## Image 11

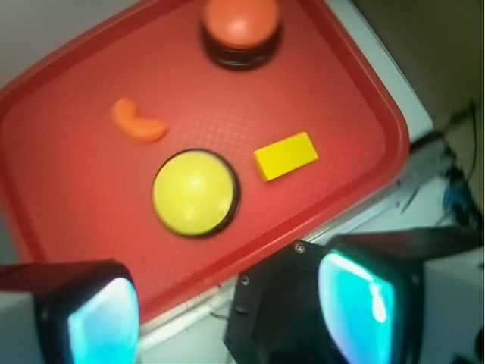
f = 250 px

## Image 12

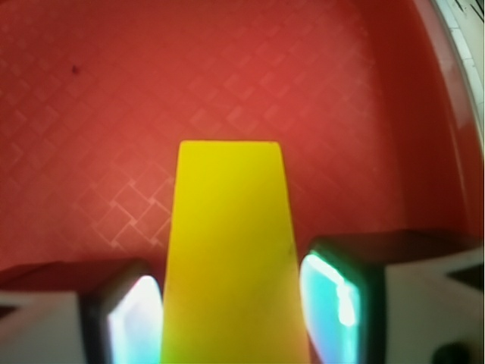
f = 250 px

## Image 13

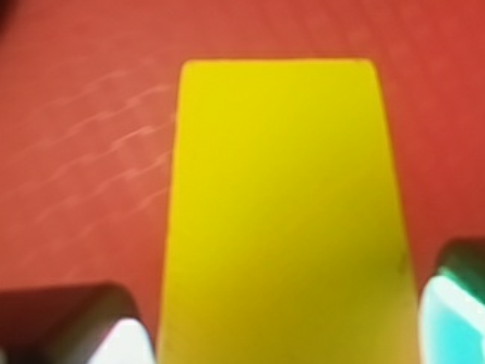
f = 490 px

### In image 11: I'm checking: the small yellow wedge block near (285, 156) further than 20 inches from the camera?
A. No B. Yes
A.

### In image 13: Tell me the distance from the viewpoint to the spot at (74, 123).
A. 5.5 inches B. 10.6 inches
A.

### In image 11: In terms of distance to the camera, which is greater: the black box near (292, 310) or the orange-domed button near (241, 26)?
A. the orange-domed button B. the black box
A.

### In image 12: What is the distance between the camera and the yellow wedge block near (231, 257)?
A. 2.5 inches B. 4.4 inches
A.

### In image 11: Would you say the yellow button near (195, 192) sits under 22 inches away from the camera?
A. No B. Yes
B.

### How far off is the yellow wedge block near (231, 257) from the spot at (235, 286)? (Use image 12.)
0.3 inches

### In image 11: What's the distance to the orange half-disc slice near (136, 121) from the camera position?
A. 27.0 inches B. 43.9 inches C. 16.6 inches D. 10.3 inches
D.

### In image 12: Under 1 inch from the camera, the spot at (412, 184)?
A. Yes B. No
B.

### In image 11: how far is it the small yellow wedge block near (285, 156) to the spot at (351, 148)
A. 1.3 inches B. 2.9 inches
B.

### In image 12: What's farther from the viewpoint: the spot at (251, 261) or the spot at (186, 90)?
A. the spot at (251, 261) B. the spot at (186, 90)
B.

